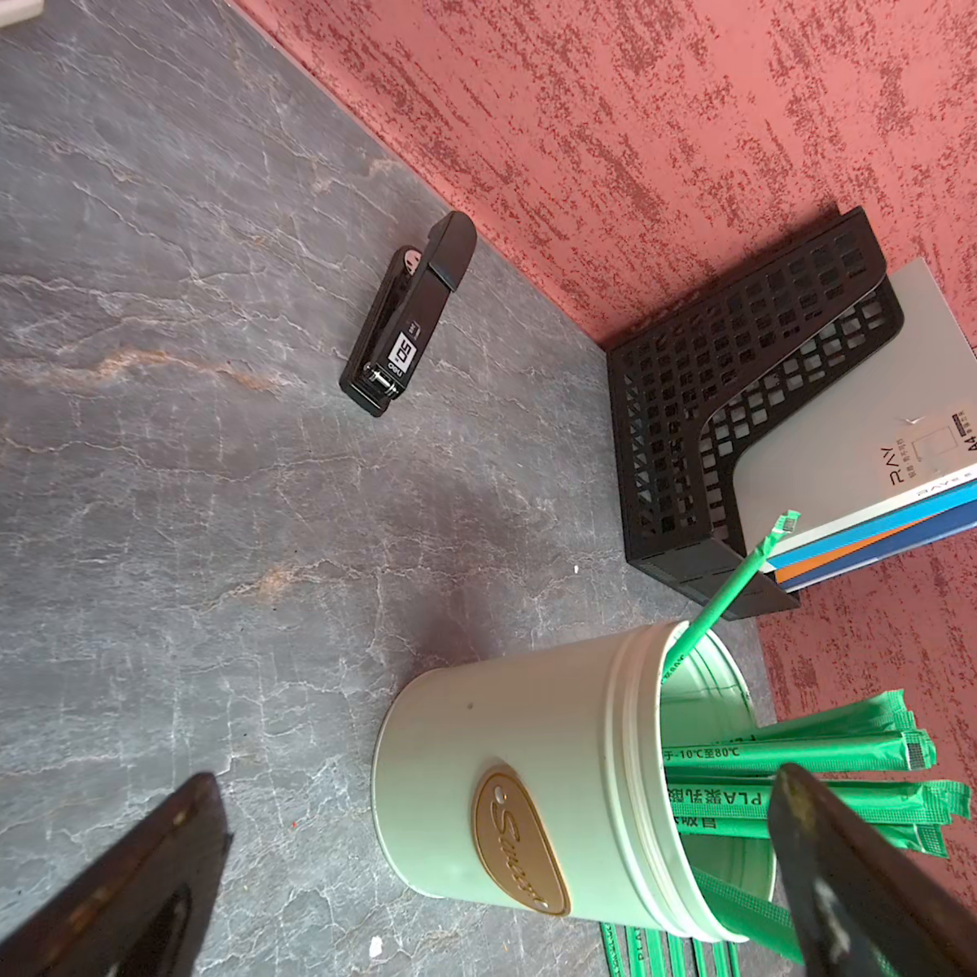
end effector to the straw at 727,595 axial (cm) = 12
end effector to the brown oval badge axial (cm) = 7
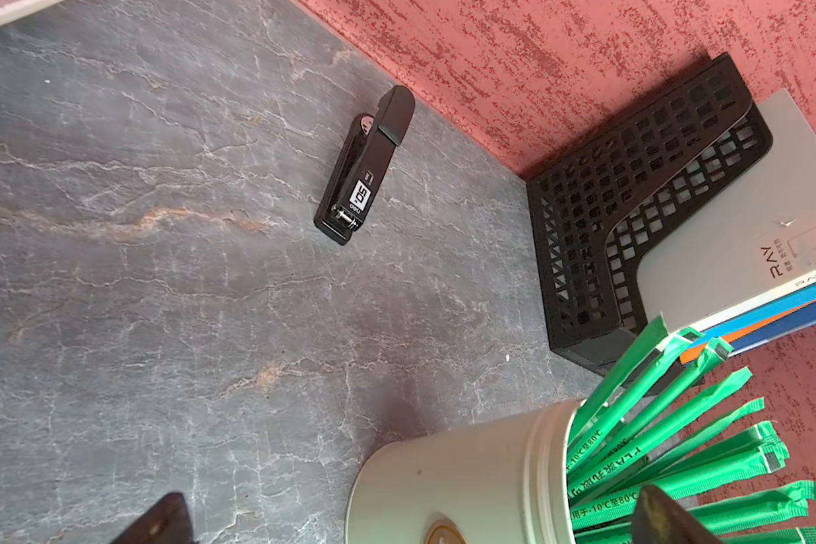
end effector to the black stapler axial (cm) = 31
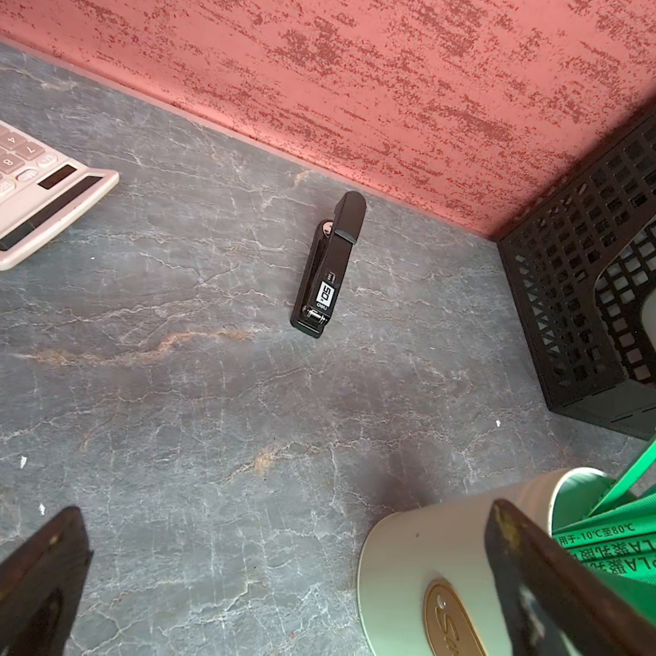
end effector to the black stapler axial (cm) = 32
